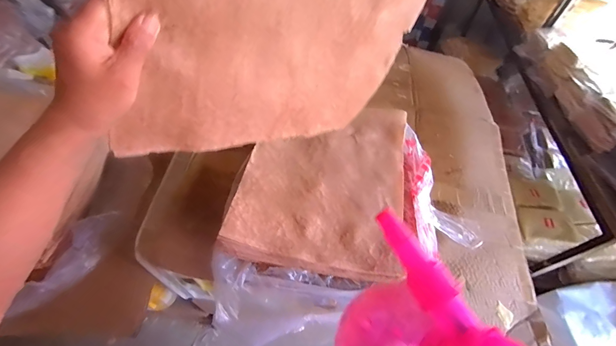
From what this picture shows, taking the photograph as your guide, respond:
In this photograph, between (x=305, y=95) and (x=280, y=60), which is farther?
(x=305, y=95)

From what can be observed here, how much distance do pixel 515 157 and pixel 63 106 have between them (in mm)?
1980

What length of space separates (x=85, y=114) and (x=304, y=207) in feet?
1.216

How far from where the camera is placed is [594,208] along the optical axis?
40.58 inches

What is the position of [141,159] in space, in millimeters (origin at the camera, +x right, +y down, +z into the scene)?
(-411, -33, 729)

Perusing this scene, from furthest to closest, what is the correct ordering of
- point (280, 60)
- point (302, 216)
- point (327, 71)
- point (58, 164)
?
point (302, 216) > point (327, 71) > point (280, 60) > point (58, 164)

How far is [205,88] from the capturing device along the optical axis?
0.333 metres

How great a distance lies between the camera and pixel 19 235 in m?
0.257

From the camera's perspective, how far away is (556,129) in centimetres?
121.9

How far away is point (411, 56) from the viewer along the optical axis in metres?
1.019

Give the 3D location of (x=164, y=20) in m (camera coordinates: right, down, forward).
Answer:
(-0.123, -0.131, 0.254)

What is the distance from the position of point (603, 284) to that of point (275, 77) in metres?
1.604

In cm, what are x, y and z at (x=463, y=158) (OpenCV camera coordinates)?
(37.2, -3.5, 71.0)

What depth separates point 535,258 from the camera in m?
1.365

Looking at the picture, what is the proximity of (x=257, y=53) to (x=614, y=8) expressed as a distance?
6.700ft

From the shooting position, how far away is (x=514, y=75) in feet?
6.829

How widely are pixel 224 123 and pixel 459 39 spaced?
2.328 meters

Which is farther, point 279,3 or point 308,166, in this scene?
point 308,166

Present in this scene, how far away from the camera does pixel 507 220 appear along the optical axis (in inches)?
24.70

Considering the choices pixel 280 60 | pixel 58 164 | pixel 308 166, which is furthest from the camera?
pixel 308 166

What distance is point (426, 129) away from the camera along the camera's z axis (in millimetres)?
767

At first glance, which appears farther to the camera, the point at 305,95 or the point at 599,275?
the point at 599,275

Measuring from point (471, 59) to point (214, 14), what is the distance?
232.3 centimetres
